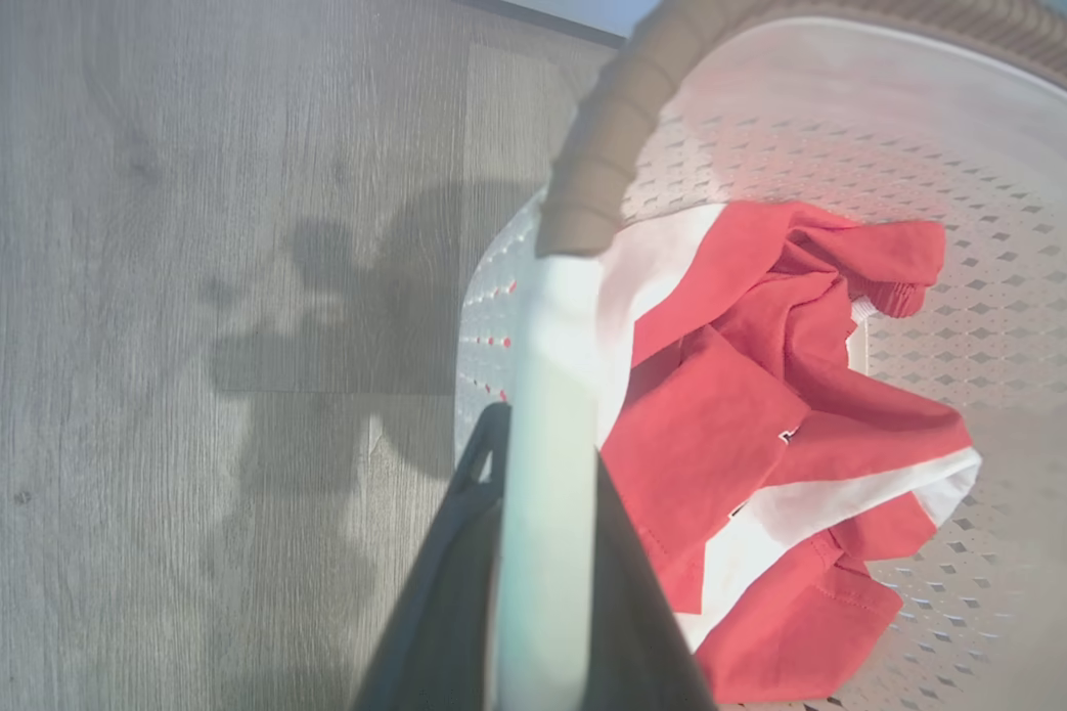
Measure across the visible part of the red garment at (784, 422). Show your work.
Physical span ≈ 20.2 cm
Edge pixels: (751, 203), (827, 695)
Span in pixels = √((827 − 751)² + (695 − 203)²) = 498 px
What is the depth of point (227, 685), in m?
0.378
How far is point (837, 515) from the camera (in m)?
0.175
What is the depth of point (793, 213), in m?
0.201
